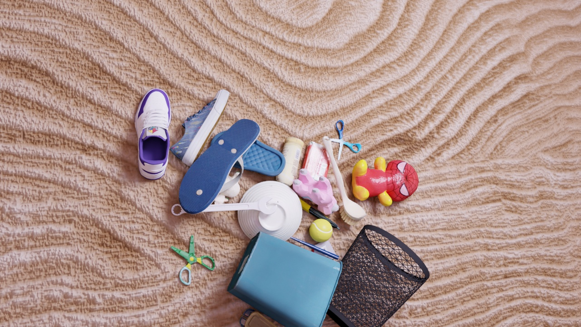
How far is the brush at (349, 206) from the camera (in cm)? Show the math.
Edges: (322, 137), (361, 219)
Physical size parallel to the image plane ≈ 26.2 cm
Size in pixels = √((361 − 322)² + (219 − 137)²) = 91 px
Focal length ≈ 420 px
Depth = focal length × physical size / size in pixels = 420 × 26.2 / 91 = 120.9 cm
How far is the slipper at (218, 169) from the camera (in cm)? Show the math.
Edges: (247, 119), (183, 211)
Physical size parallel to the image plane ≈ 29.1 cm
Size in pixels = √((247 − 183)² + (211 − 119)²) = 112 px
Depth = focal length × physical size / size in pixels = 420 × 29.1 / 112 = 109.1 cm
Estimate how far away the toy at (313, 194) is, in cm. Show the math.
Edges: (294, 179), (337, 210)
Physical size parallel to the image plane ≈ 14.9 cm
Size in pixels = √((337 − 294)² + (210 − 179)²) = 53 px
Depth = focal length × physical size / size in pixels = 420 × 14.9 / 53 = 118.1 cm
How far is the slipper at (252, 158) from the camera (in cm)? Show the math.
Edges: (211, 143), (285, 164)
Physical size parallel to the image plane ≈ 21.2 cm
Size in pixels = √((285 − 211)² + (164 − 143)²) = 77 px
Depth = focal length × physical size / size in pixels = 420 × 21.2 / 77 = 115.6 cm
